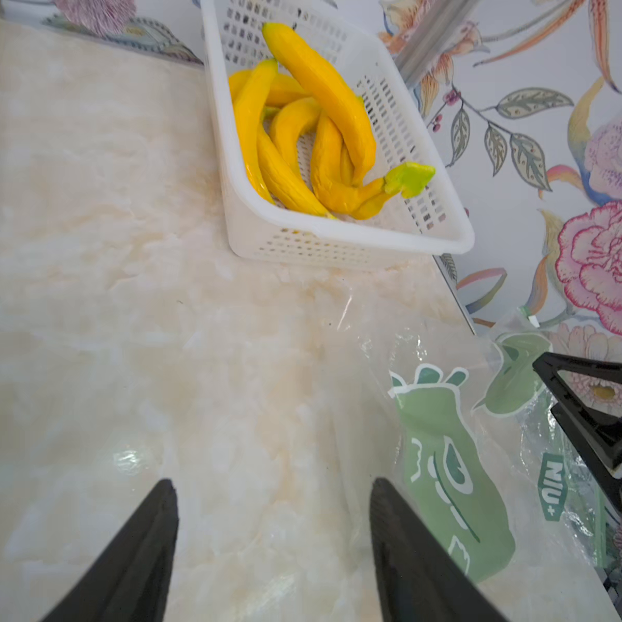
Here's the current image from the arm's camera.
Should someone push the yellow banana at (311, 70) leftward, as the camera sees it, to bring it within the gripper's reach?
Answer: yes
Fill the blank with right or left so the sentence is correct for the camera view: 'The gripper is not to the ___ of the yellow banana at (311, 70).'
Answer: right
